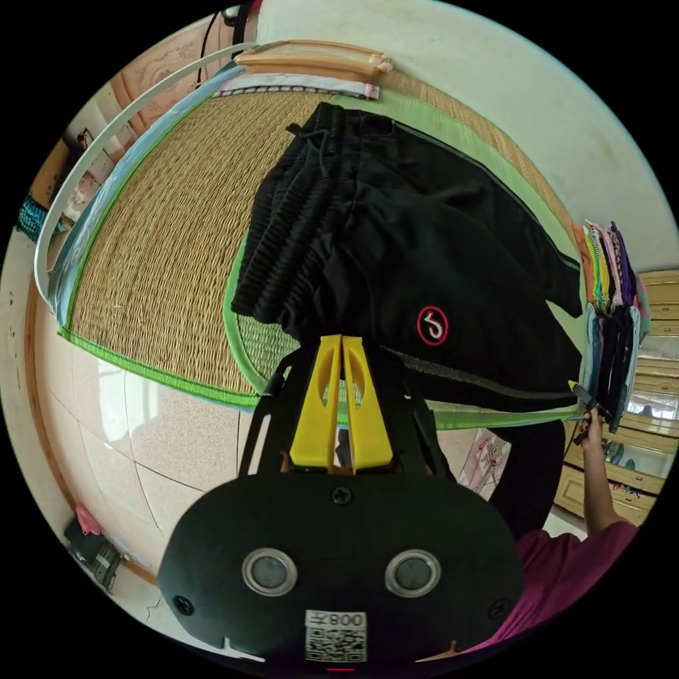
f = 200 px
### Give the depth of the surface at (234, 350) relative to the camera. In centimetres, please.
Roughly 23.7 cm

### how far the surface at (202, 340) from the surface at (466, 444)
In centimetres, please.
Roughly 170.1 cm

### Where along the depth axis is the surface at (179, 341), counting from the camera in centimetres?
Roughly 22.2 cm

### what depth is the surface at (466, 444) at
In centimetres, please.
Roughly 122.9 cm

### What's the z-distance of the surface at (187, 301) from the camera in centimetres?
Roughly 22.4 cm

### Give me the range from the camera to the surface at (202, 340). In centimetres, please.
Roughly 23.2 cm

